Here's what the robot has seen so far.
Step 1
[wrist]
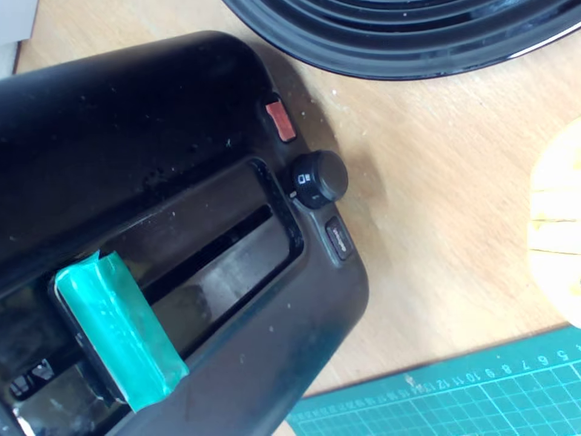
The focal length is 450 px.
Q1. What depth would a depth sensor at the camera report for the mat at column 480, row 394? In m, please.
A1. 0.380

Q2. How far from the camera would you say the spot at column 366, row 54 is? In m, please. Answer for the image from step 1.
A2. 0.287

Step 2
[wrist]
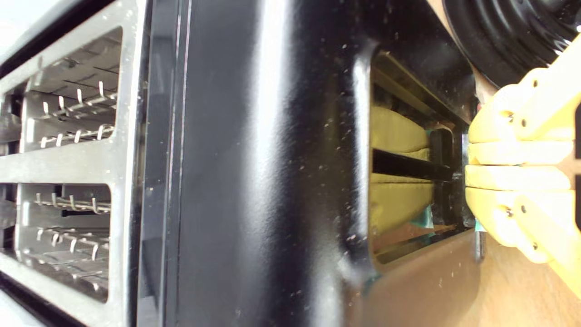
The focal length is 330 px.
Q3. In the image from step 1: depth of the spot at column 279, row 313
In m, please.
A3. 0.269

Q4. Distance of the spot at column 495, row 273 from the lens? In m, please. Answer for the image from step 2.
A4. 0.275

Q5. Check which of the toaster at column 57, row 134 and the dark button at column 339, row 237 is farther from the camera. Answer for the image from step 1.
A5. dark button

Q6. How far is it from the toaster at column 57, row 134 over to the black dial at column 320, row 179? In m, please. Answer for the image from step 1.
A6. 0.154

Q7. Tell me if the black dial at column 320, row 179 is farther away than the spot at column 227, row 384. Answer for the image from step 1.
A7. yes

